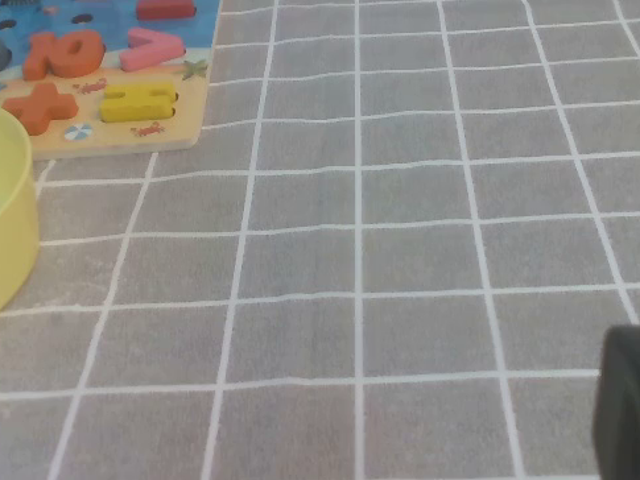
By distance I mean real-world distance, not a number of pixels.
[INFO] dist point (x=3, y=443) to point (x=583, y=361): 194mm
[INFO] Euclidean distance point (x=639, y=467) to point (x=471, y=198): 241mm
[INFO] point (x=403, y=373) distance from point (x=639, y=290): 93mm
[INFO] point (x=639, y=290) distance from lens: 288mm
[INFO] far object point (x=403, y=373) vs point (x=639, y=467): Point (x=403, y=373)
